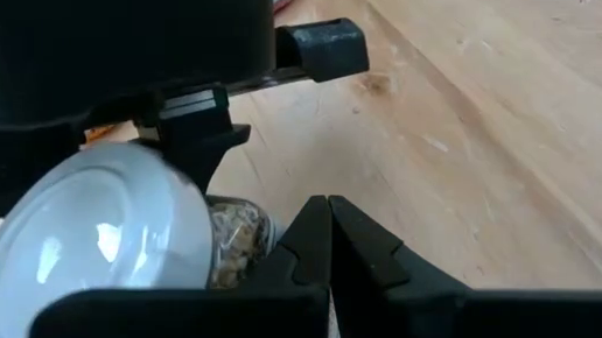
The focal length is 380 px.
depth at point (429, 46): 7.9 inches.
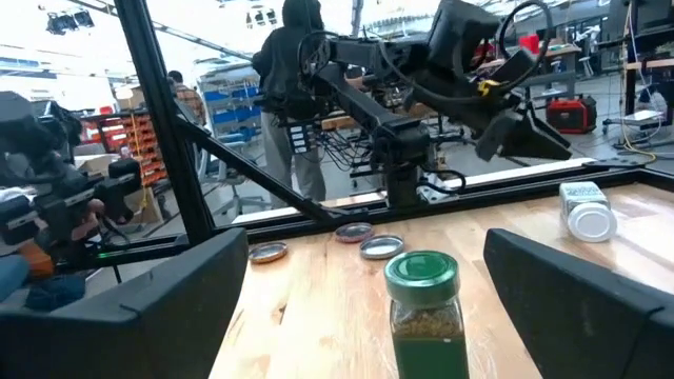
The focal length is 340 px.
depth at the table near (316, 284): 16.6 inches.
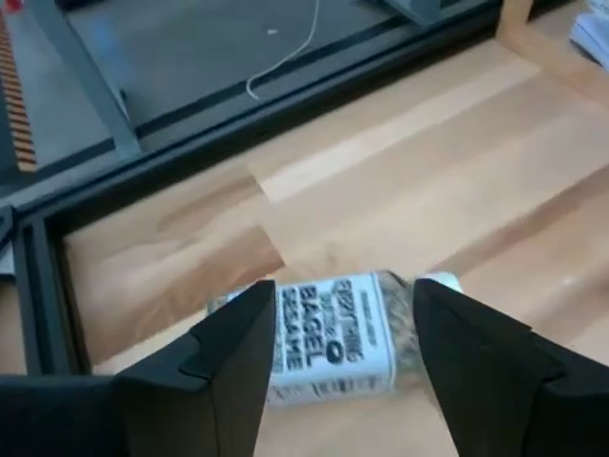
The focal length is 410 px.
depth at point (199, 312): 9.2 inches.
